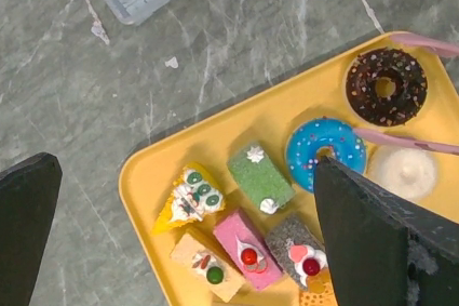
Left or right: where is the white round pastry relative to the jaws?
right

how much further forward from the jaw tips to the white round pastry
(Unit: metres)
0.125

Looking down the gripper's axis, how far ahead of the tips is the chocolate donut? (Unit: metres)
0.184

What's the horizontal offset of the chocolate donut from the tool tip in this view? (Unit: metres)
right by 0.159

